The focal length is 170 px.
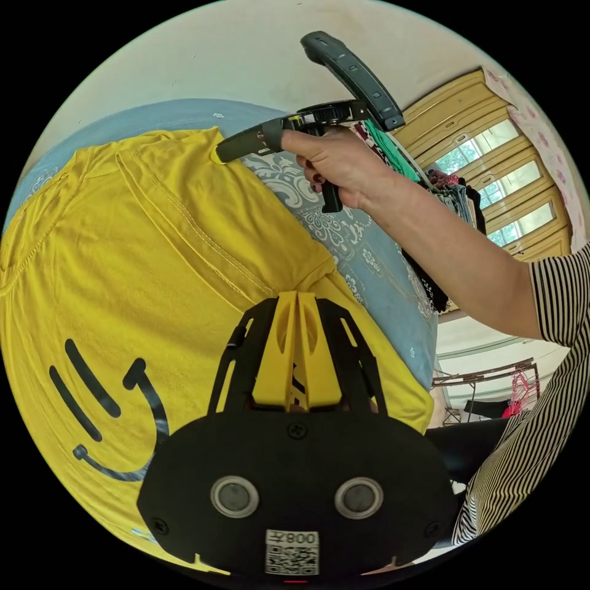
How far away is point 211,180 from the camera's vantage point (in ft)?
0.57

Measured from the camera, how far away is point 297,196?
0.28 metres

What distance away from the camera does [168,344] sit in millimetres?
117

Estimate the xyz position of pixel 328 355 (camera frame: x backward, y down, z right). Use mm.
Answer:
(-78, 26, 15)

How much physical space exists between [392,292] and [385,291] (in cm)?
3.6

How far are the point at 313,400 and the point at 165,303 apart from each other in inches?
5.51

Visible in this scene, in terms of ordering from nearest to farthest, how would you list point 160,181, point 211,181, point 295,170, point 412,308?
point 160,181 → point 211,181 → point 295,170 → point 412,308

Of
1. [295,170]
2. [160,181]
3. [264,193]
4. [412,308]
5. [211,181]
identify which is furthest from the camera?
[412,308]

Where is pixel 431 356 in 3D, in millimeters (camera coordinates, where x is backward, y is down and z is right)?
(-400, 165, 394)

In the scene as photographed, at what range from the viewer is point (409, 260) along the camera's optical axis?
0.51m

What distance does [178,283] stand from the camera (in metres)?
0.13

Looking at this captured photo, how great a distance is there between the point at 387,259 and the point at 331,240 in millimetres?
206

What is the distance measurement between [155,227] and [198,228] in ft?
0.15

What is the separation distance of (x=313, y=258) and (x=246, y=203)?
11.4cm

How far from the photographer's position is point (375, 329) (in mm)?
261

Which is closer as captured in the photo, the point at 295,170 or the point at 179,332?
the point at 179,332

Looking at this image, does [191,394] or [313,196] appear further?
[313,196]

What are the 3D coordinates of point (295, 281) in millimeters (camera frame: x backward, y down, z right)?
(-203, -22, -2)

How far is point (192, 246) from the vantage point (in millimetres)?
148

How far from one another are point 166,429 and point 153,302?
0.11 metres

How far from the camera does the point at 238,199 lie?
18.8 centimetres

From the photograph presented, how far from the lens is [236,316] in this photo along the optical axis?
156mm
